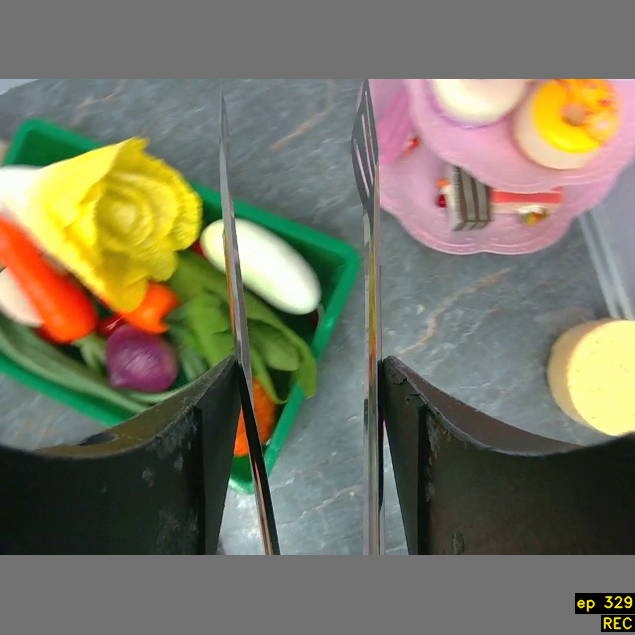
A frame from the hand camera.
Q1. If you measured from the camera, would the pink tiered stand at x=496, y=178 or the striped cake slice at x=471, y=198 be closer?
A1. pink tiered stand

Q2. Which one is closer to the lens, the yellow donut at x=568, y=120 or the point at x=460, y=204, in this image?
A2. yellow donut at x=568, y=120

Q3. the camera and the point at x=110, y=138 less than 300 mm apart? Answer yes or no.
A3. no

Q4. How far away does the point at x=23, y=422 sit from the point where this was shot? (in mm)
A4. 437

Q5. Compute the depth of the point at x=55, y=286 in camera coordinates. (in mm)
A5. 354

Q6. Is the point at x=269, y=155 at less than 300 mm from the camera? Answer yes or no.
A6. no

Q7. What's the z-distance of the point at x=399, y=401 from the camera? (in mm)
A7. 117

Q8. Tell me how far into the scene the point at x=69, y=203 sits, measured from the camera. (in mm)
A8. 289

